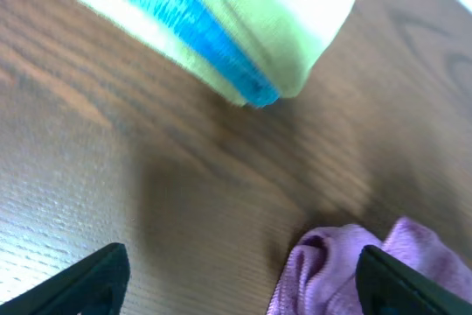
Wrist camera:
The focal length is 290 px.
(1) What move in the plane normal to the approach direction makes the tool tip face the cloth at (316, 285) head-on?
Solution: 5.4 centimetres to the right and 9.3 centimetres down
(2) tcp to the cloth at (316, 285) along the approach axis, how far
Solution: approximately 6.7 centimetres
